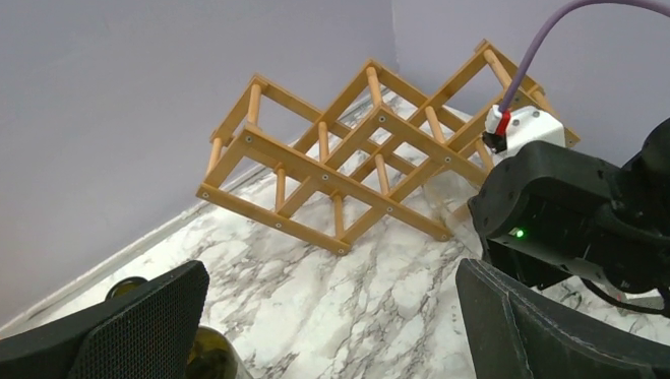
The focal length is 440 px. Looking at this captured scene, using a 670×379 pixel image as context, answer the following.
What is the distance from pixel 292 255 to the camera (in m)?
0.667

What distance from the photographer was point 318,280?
2.048 ft

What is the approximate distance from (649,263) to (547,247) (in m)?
0.065

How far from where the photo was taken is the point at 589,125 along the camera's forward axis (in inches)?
29.19

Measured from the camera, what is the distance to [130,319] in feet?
0.320

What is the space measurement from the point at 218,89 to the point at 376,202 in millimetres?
341

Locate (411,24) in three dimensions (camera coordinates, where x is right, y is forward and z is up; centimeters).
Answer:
(15.9, 92.5, 34.1)

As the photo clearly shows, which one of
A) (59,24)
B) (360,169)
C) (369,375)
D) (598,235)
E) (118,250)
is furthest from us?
(118,250)

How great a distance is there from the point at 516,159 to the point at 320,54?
0.633 m

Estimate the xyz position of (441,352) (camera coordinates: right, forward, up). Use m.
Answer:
(0.129, 0.517, -0.197)

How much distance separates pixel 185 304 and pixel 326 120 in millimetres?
514

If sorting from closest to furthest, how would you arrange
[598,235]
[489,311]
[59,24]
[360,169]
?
[489,311]
[598,235]
[59,24]
[360,169]

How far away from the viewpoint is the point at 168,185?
746 millimetres

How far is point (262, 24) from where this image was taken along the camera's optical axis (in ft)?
2.433

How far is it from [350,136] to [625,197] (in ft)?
1.032

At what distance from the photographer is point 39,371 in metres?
0.069

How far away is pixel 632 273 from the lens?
272mm

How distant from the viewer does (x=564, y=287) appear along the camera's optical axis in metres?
0.555

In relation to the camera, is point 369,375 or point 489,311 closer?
point 489,311

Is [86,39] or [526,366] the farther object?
[86,39]

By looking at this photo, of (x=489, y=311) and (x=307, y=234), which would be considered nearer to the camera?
(x=489, y=311)

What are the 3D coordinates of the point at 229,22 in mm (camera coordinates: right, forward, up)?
(-163, 701, 257)

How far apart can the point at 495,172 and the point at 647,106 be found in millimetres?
511
